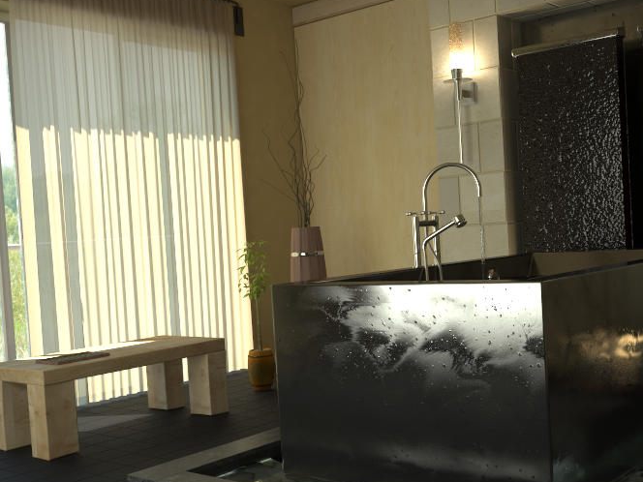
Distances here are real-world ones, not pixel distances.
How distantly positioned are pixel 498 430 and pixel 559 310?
406 mm

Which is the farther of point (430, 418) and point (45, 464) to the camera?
point (45, 464)

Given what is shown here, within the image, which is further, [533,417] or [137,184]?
[137,184]

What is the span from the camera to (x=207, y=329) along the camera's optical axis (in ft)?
18.8

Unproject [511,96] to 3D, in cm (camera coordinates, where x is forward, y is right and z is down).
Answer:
(528, 115, -88)

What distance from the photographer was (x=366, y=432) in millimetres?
2914

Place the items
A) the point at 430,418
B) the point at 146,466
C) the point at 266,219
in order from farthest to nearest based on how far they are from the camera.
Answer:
the point at 266,219, the point at 146,466, the point at 430,418

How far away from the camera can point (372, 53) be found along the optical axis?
6146 mm

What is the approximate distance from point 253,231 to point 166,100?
1163 millimetres

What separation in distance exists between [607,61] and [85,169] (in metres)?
3.01

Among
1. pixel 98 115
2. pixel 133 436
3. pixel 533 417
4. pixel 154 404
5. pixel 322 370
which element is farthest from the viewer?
pixel 98 115

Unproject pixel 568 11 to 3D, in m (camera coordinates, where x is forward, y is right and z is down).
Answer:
(5.20, 1.47, -1.36)

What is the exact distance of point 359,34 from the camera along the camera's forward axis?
20.4 ft

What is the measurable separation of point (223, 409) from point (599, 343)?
7.66 ft

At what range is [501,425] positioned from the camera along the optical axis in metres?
2.59

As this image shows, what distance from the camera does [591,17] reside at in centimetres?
512

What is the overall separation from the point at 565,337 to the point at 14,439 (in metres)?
2.68

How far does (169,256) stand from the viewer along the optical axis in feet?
18.1

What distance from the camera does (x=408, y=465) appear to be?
2811 mm

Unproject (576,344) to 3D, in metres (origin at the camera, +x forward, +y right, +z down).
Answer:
(2.66, 0.78, 0.32)

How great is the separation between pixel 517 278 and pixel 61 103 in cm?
273

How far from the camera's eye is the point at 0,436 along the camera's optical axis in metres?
3.98

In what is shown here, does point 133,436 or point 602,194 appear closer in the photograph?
point 133,436
